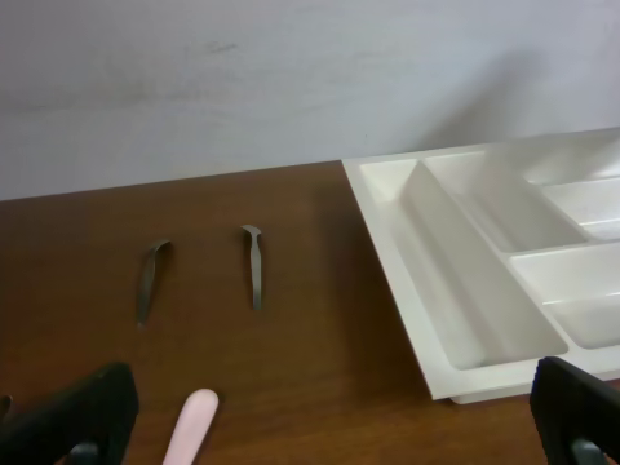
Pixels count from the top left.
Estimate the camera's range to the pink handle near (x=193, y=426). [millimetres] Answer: 272mm
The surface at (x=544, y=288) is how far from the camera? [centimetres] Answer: 32.7cm
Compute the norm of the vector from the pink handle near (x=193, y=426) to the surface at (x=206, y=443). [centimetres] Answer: 1.4cm
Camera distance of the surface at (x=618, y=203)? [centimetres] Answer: 41.5cm
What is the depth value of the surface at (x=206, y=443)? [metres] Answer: 0.266m
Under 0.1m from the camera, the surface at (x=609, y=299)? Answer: No
